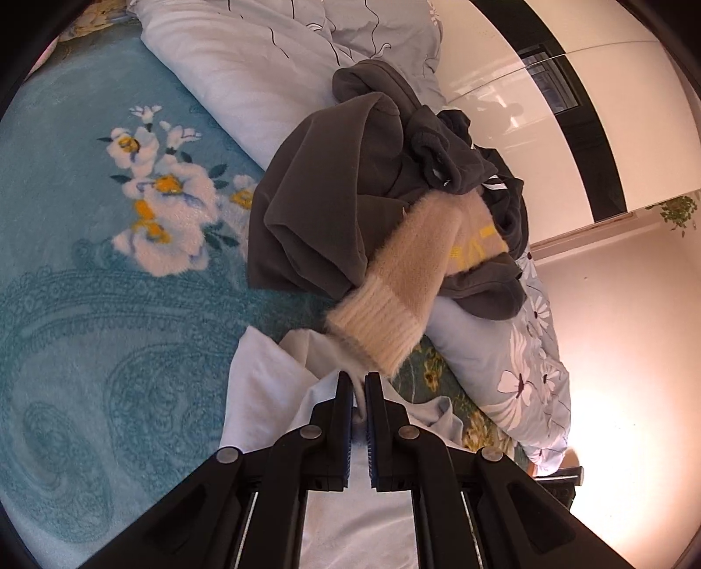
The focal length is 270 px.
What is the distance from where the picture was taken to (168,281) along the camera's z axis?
0.506ft

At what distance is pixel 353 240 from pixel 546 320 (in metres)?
0.997

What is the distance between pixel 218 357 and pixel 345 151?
155 millimetres

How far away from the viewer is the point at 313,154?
137 millimetres

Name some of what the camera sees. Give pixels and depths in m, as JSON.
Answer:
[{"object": "cream knit sleeve", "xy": [394, 315], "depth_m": 0.213}]

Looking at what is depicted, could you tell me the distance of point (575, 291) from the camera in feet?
7.202

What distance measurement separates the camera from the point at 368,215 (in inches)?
7.52

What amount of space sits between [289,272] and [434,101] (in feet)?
3.271

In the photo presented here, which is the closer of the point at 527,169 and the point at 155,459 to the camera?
the point at 155,459

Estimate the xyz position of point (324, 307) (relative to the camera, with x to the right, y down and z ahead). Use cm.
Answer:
(-2.8, 0.0, 24.5)

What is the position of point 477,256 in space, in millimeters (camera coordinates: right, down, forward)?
(153, -64, 307)

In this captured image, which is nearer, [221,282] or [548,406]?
[221,282]

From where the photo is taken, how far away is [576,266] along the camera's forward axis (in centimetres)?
233.1

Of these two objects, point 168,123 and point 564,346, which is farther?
point 564,346

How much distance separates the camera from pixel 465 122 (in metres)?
0.350

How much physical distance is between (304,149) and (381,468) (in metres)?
0.163

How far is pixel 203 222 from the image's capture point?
0.182 metres

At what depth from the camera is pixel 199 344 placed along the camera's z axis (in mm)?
161
